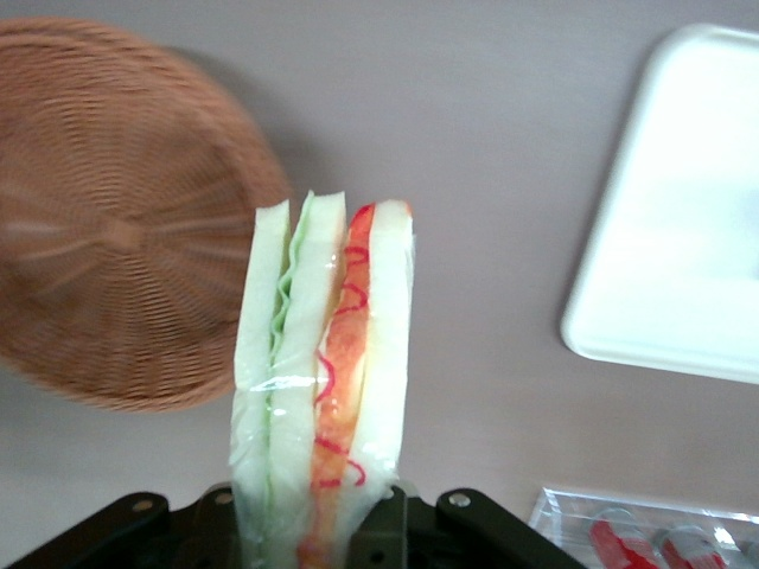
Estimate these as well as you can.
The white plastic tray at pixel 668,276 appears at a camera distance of thirty-nine centimetres.
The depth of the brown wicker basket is thirty-six centimetres.
